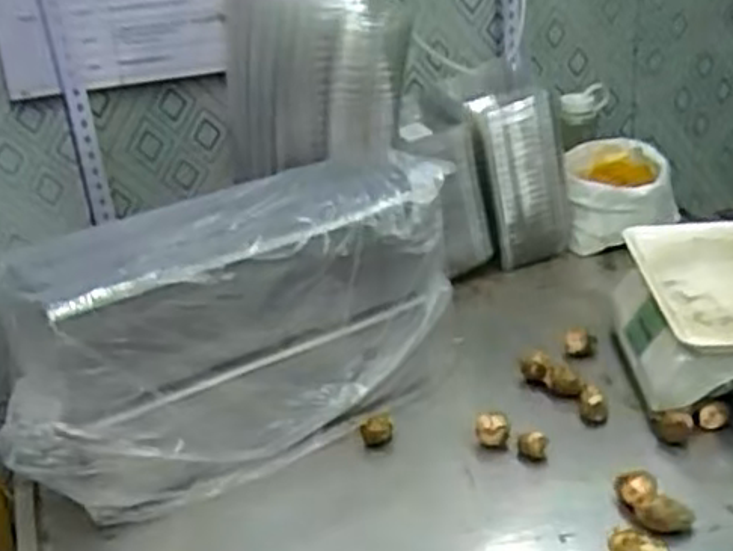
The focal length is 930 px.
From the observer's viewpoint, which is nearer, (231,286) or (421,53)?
(231,286)

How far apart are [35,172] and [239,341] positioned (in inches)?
22.55

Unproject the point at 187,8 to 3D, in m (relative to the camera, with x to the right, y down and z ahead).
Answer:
(-0.251, -0.374, 1.306)

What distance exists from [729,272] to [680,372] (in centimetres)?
15.7

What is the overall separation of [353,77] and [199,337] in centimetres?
37.0

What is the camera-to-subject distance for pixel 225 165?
4.755ft

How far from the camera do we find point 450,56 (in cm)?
153.0

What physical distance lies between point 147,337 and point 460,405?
1.334 feet

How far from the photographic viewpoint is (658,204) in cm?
134.9

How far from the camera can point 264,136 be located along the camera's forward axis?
141.1cm

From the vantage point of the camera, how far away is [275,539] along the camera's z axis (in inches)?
38.80

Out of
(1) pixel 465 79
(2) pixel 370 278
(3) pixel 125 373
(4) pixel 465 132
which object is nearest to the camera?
(3) pixel 125 373

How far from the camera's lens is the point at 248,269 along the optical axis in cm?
93.8

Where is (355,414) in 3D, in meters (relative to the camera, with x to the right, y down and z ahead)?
(-0.013, 0.159, 1.058)

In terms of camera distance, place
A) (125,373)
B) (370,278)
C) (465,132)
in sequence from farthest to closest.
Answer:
(465,132) → (370,278) → (125,373)

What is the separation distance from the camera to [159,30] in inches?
51.41

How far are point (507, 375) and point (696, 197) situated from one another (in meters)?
0.834

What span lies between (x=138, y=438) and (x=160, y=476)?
2.37 inches

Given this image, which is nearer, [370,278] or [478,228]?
[370,278]

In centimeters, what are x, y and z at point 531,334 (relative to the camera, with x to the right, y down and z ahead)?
(21.2, 7.6, 119.5)

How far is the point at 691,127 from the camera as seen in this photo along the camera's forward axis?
5.607 ft

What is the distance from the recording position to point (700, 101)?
1687 millimetres

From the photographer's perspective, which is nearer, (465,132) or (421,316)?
(421,316)
